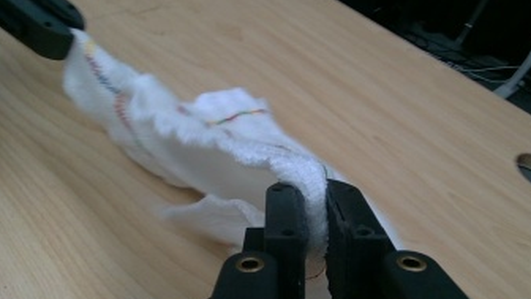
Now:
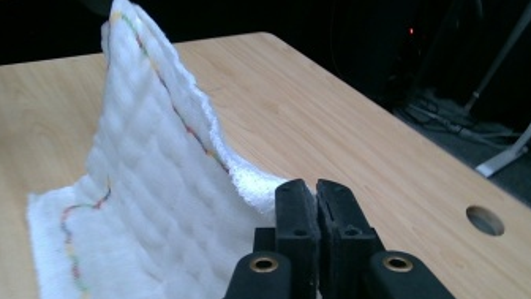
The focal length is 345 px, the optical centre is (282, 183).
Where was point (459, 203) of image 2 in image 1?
[504, 151]
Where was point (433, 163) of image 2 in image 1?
[462, 98]
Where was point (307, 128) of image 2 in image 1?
[284, 59]
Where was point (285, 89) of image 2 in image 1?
[250, 7]
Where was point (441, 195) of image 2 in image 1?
[480, 141]
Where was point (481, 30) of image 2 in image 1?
out of view
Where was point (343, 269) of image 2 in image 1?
on the gripper
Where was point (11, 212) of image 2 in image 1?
out of view
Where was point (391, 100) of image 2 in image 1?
hidden
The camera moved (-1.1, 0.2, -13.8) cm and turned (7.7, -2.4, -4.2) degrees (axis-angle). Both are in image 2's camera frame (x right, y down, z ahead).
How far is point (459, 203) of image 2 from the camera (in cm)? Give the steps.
Same point in image 1: (504, 151)
Lens distortion: small
Corrected for the turn = (504, 151) rotated by (-7.7, 2.4, 4.2) degrees = (525, 215)
Disparity in x = 525 - 459 = 66 px
Pixels from centre = 525 - 282 = 243 px
Depth = (focal length * move right - pixels from centre * move ahead) / disparity = (345 * (-1.1) - 243 * (-13.8)) / 66 = (-379.5 - (-3353.4)) / 66 = 2973.9 / 66 = 45.1 cm
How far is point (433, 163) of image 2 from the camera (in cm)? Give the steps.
Same point in image 1: (462, 98)
Lens distortion: small
Corrected for the turn = (462, 98) rotated by (-7.7, 2.4, 4.2) degrees = (481, 158)
Disparity in x = 481 - 433 = 48 px
Pixels from centre = 481 - 282 = 199 px
Depth = (focal length * move right - pixels from centre * move ahead) / disparity = (345 * (-1.1) - 199 * (-13.8)) / 48 = (-379.5 - (-2746.2)) / 48 = 2366.7 / 48 = 49.3 cm
